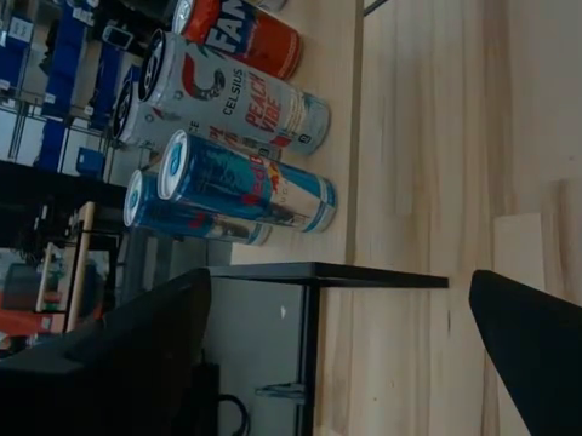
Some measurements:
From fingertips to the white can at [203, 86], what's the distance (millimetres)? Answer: 224
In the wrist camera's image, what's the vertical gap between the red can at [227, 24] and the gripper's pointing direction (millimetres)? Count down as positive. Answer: -104
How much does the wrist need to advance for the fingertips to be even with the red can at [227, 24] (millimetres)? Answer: 311
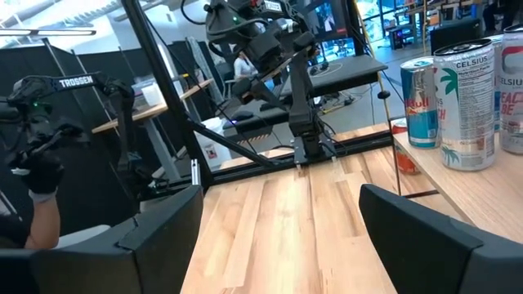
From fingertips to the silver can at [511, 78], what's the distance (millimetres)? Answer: 365
